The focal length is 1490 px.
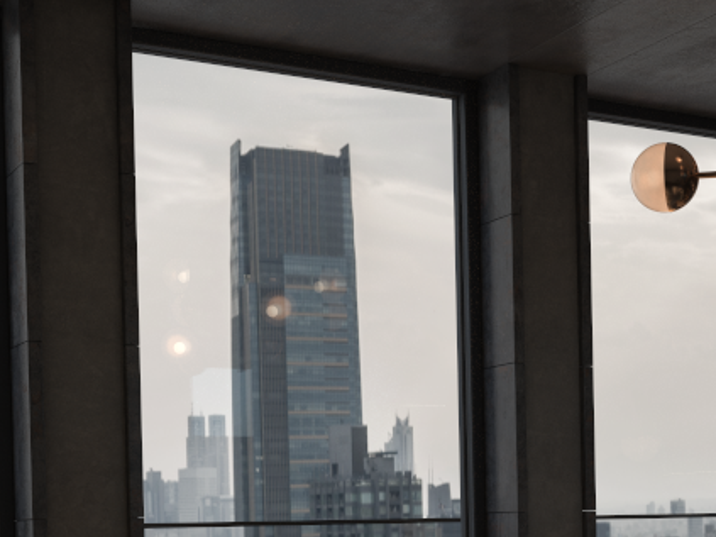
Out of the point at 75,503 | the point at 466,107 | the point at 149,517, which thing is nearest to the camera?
the point at 75,503

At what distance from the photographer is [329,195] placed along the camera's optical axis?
241 inches

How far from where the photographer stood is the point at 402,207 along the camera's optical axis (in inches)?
246

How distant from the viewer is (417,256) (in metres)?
6.25

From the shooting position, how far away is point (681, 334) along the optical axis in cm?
678

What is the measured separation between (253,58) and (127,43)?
62 cm

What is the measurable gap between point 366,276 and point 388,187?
0.38 m

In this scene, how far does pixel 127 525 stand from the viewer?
17.3ft

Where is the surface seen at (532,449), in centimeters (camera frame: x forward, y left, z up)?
(603, -70, -72)

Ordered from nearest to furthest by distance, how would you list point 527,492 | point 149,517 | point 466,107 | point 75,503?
point 75,503 < point 149,517 < point 527,492 < point 466,107

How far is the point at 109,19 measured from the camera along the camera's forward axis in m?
5.57

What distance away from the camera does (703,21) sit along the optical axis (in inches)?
225

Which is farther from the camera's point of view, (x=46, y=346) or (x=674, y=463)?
(x=674, y=463)

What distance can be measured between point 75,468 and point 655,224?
2.93 m

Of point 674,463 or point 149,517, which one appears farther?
point 674,463

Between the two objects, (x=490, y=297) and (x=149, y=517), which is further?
(x=490, y=297)

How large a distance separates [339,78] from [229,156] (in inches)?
23.2

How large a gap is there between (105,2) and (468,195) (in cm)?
164

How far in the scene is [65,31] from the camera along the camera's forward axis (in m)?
5.50

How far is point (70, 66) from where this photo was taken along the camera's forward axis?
548 cm

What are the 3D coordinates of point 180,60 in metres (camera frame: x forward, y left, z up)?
(5.95, 0.65, 0.76)

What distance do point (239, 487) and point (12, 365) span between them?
95 cm

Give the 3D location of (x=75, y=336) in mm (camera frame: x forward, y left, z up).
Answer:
(5322, 965, -242)
